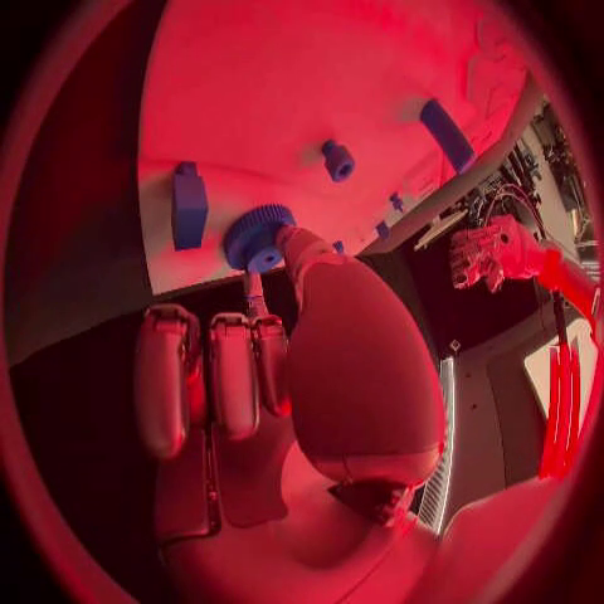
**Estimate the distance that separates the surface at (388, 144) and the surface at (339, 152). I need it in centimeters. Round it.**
About 5 cm.

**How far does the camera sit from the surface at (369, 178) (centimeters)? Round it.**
About 12 cm.

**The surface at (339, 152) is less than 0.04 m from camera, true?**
No.

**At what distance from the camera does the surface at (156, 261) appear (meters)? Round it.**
About 0.09 m.

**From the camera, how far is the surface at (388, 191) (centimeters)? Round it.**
About 16 cm.

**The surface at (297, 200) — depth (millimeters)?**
About 114 mm.

